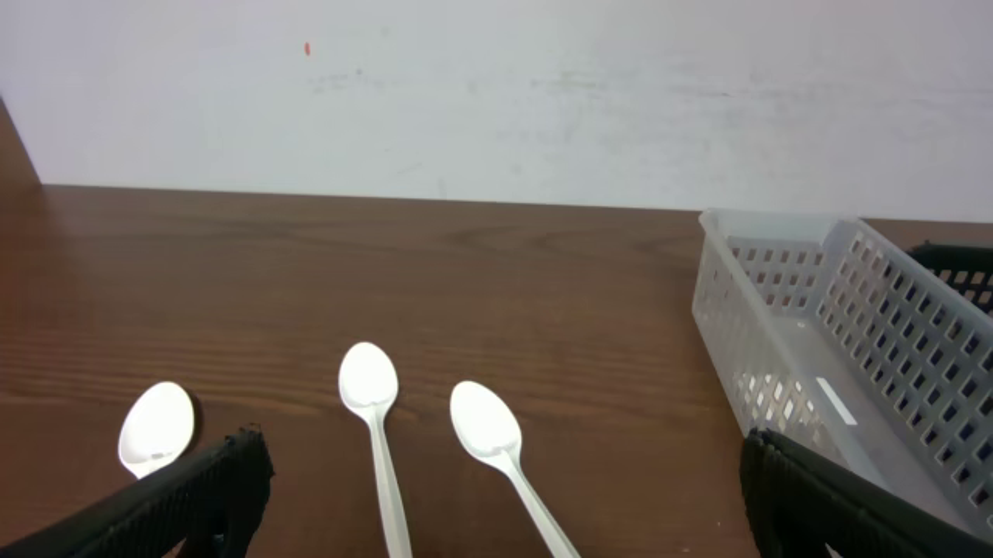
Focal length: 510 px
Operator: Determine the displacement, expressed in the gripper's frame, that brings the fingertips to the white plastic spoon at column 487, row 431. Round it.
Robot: left by 1 centimetre, down by 15 centimetres and forward by 17 centimetres
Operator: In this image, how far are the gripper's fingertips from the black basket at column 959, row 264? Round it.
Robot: around 43 centimetres
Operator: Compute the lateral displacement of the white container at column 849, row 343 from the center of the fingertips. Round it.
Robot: right by 25 centimetres
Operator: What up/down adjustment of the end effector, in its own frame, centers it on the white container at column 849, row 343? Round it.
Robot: down by 13 centimetres
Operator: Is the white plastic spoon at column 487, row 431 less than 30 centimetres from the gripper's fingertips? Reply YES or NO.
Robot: YES
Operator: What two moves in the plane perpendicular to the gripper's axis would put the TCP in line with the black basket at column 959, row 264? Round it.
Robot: right by 33 centimetres and down by 8 centimetres
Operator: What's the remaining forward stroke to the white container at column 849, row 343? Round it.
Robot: around 24 centimetres
